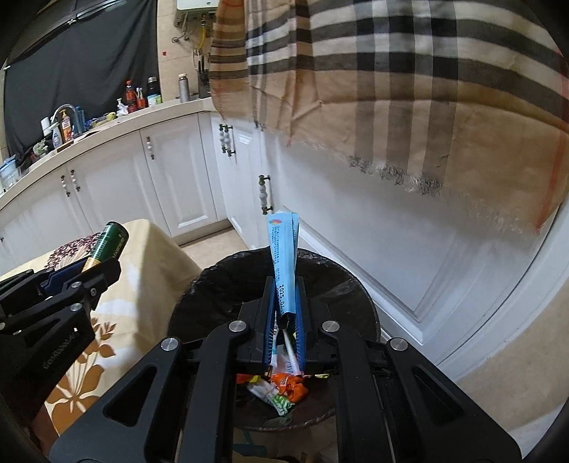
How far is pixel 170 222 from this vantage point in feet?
3.608

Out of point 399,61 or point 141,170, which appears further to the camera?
point 141,170

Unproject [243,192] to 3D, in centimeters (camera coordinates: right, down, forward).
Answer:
(-16.0, -14.2, 81.1)

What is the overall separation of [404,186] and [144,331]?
0.297 metres

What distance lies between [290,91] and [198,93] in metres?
1.370

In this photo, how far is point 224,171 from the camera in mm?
966

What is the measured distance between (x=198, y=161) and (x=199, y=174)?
0.068m

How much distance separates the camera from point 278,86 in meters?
0.279

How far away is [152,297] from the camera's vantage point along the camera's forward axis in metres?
0.220

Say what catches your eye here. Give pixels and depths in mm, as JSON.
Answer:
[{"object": "light blue sachet", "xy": [283, 256], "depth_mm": 129}, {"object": "white panelled wall", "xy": [409, 249], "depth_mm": 260}, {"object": "black liner", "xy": [356, 296], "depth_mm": 281}]

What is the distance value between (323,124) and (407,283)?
0.247 m

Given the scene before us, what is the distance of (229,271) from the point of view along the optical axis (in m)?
0.346

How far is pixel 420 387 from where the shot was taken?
1.89 inches

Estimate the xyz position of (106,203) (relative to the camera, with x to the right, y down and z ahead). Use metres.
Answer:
(-0.909, -0.130, 0.829)

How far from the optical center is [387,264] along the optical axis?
0.306 meters

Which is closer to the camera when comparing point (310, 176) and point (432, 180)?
point (432, 180)

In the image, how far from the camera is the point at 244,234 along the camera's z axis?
3.421 ft

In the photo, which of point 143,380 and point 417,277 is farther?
point 417,277
